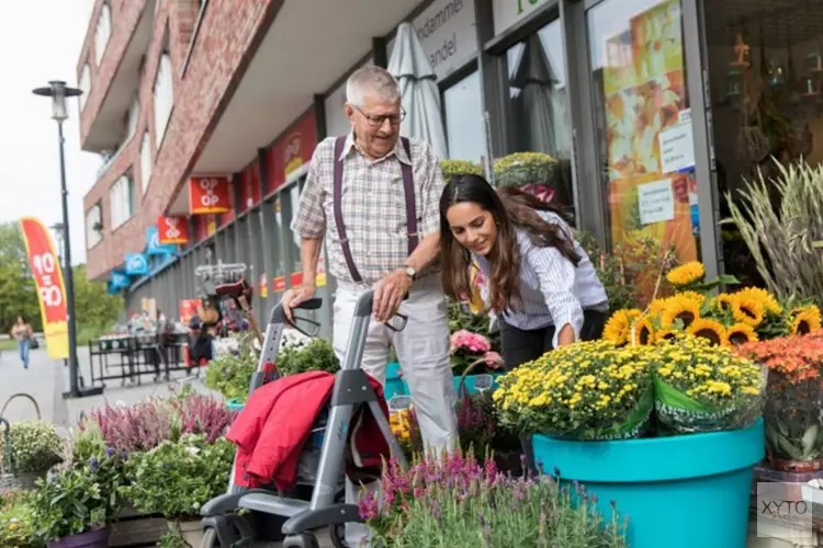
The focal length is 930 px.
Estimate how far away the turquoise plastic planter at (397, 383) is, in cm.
532.8
